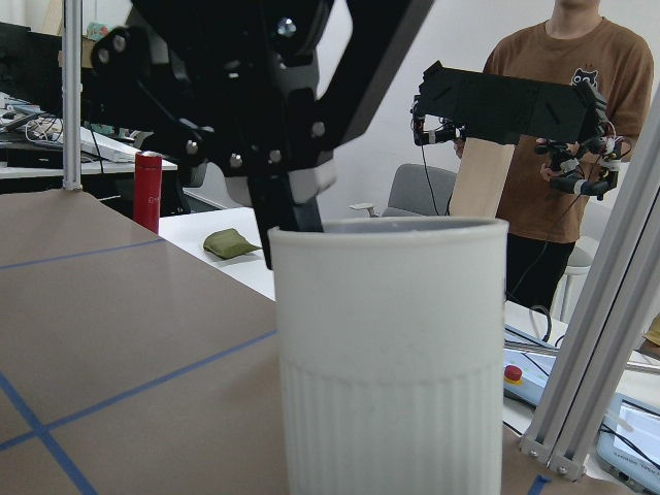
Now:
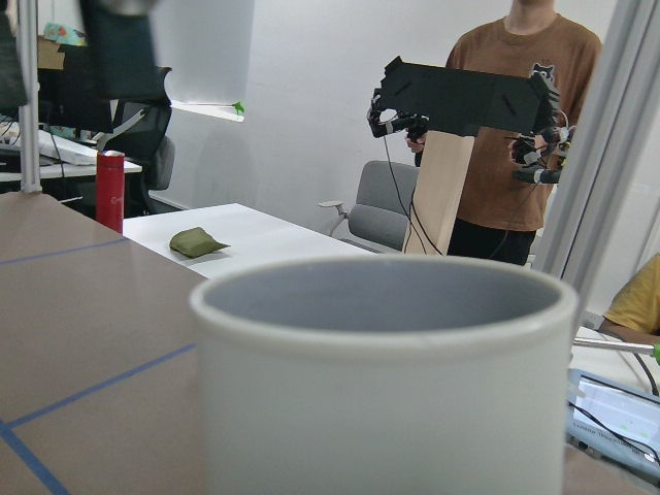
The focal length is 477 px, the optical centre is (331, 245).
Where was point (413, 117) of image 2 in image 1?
[453, 124]
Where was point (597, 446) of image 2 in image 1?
[639, 478]
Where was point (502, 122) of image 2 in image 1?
[545, 130]
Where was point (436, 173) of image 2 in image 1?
[474, 181]
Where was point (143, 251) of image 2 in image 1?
[178, 251]
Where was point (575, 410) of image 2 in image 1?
[616, 438]
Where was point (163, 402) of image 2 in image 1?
[196, 410]
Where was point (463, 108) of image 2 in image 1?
[504, 116]
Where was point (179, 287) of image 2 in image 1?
[213, 290]
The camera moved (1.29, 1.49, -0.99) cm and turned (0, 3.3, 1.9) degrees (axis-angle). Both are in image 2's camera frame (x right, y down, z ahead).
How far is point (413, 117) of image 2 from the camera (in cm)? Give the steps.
In image 1: (453, 124)
Lens distortion: small
Without the rotation = (453, 124) rotated by (0, -3.3, -1.9) degrees = (420, 122)
Parallax in x = 420 - 413 = 7 px, too small to triangulate
Depth by eye: about 125.9 cm
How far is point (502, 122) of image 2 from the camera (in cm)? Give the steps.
In image 1: (545, 130)
Lens distortion: small
Without the rotation = (545, 130) rotated by (0, -3.3, -1.9) degrees = (509, 126)
Parallax in x = 509 - 502 = 7 px, too small to triangulate
Depth by eye: about 110.8 cm
